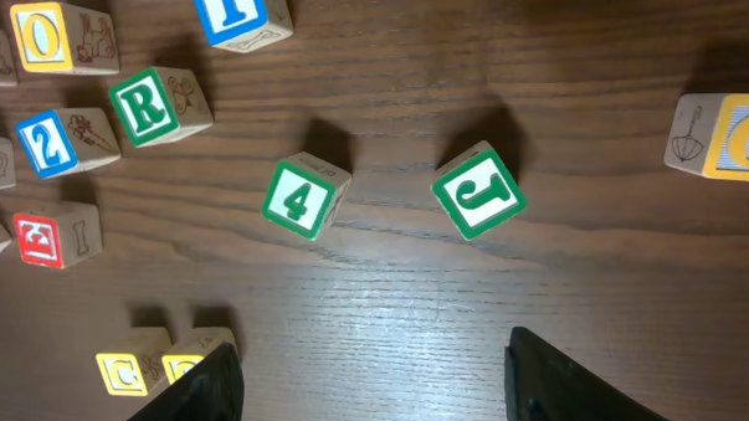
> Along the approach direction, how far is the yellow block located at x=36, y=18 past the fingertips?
13.8 cm
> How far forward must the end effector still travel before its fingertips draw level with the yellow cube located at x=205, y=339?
11.8 cm
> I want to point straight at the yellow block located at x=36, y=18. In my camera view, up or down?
Up
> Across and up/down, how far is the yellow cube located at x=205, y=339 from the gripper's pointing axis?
9.5 cm to the left, 9.4 cm down
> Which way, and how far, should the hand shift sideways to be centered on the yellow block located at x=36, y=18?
15.4 cm to the left
